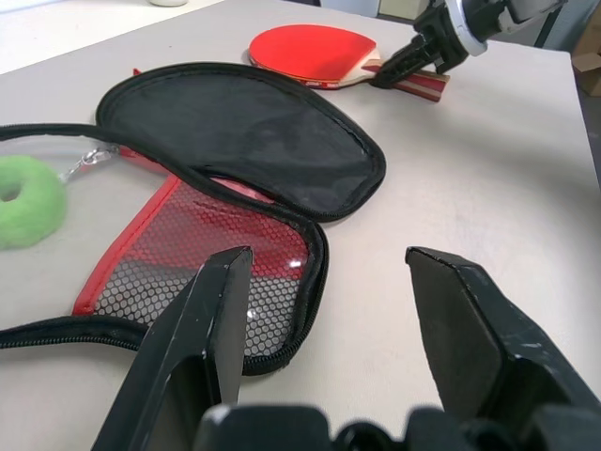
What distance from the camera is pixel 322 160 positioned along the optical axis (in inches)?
11.24

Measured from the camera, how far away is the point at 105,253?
200 mm

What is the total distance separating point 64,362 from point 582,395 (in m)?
0.18

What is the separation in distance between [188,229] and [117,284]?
5.0 cm

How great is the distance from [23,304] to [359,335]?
0.548 ft

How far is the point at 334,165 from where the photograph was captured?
0.924 feet

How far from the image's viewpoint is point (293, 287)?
20.2 centimetres

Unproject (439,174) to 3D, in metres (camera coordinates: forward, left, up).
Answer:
(0.295, -0.112, 0.042)

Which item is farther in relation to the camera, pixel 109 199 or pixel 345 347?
pixel 109 199

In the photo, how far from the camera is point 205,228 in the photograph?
22.1 cm

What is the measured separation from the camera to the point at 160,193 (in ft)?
0.78

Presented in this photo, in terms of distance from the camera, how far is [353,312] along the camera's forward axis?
7.58 inches

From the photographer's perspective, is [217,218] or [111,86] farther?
[111,86]

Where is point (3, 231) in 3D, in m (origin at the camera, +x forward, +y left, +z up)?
(0.201, 0.163, -0.003)

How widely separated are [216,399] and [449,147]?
316 mm

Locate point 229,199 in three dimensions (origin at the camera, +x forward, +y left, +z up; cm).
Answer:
(23.8, 4.5, 1.8)

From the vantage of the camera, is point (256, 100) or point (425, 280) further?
point (256, 100)

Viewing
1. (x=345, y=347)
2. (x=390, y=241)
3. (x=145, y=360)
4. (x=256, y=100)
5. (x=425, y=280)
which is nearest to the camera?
(x=145, y=360)

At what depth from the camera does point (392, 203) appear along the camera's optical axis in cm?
26.4

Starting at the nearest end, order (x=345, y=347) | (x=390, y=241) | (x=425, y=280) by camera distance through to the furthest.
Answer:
(x=425, y=280), (x=345, y=347), (x=390, y=241)

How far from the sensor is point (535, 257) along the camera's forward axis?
0.23m

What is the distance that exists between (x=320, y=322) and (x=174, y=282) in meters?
0.08

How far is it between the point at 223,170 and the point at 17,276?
0.14m
